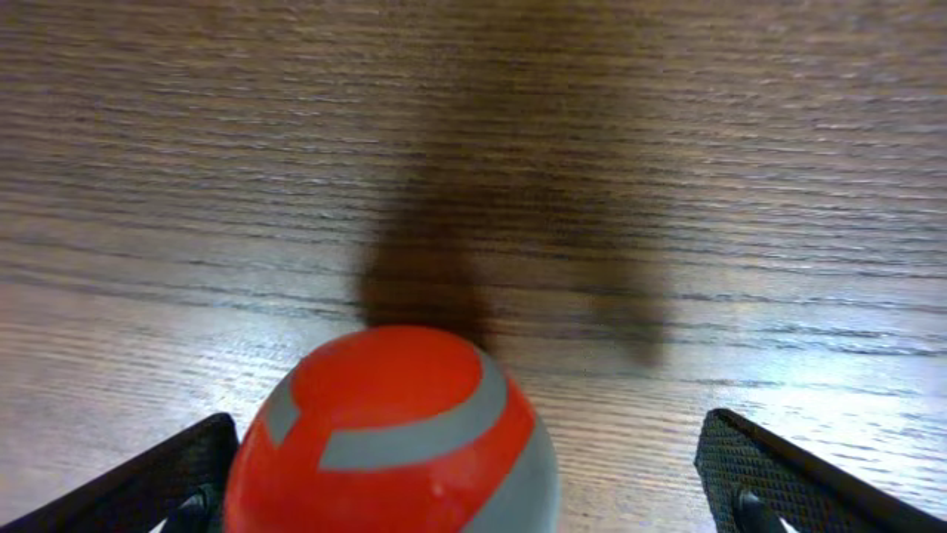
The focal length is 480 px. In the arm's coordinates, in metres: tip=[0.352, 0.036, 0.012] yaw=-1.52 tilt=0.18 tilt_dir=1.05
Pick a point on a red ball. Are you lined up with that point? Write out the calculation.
Red ball: at (400, 444)
Going straight down, the gripper lands at: (486, 370)
Offset right in the image: about -0.007 m
Offset up in the image: about 0.014 m (measured parallel to the ground, though from here the point appears below the landing spot)
Image right, in the arm's axes = (cos(yaw), sin(yaw)) = (cos(-1.52), sin(-1.52)) = (0.051, -0.999)
Image up, in the arm's axes = (-sin(yaw), cos(yaw)) = (0.999, 0.051)
Move = offset right * image right + offset up * image up = -0.007 * (0.051, -0.999) + 0.014 * (0.999, 0.051) = (0.014, 0.008) m
New position = tip + move = (0.352, 0.036) + (0.014, 0.008) = (0.366, 0.044) m
Length of the move = sqrt(0.014^2 + 0.008^2) = 0.016 m
Lined up (within 0.02 m)? 0.016 < 0.02, so yes
